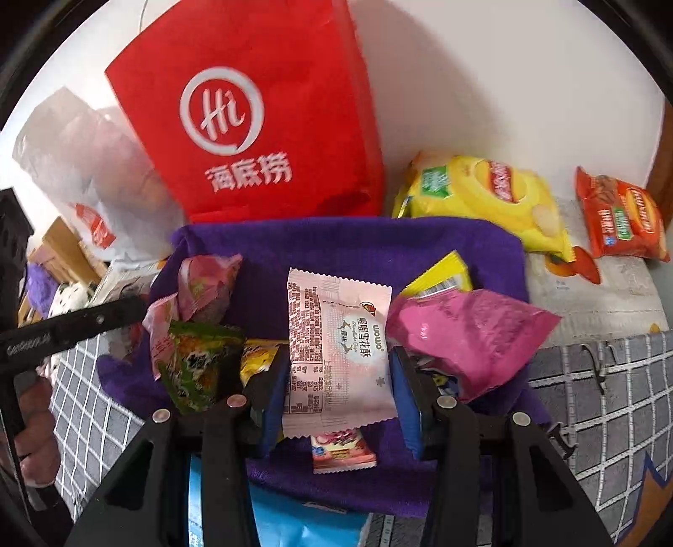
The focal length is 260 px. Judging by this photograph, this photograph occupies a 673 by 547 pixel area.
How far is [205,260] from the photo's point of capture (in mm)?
210

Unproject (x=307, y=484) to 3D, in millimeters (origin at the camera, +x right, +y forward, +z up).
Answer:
(-19, 109, -106)

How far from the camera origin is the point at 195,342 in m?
0.15

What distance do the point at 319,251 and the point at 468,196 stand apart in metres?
0.15

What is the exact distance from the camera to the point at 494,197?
0.20 metres

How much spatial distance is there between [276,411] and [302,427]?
0.02 metres

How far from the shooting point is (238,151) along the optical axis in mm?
191

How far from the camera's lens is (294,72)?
0.13m

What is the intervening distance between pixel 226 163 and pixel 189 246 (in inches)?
4.54

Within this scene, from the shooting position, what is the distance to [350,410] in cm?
10.9

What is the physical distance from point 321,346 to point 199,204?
0.783 ft

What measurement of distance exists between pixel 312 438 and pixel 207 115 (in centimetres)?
25.5

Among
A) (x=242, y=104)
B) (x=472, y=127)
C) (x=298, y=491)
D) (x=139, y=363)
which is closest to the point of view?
(x=298, y=491)

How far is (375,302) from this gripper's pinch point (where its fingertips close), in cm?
3.3

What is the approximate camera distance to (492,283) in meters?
0.16

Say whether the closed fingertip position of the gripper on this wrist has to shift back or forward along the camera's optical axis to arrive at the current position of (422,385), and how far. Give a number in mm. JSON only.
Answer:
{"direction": "back", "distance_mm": 42}

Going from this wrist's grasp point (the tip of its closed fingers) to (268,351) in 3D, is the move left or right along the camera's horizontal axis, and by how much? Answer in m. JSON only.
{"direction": "left", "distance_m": 0.046}

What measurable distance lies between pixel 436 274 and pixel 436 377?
69 mm

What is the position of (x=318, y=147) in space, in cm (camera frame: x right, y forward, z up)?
(-1.8, 17.7, 10.7)

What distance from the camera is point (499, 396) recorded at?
114 mm

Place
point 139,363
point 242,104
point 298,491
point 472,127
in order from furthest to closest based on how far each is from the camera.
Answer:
point 472,127 > point 139,363 > point 242,104 > point 298,491

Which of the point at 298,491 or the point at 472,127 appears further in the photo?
the point at 472,127

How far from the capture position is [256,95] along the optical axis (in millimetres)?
145

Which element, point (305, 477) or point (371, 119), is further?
point (371, 119)

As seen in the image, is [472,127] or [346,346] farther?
[472,127]

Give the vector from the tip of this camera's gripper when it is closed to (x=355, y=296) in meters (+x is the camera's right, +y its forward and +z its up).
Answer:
(0.006, 0.005, 0.031)

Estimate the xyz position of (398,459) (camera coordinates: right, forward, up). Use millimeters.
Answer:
(34, 131, -106)
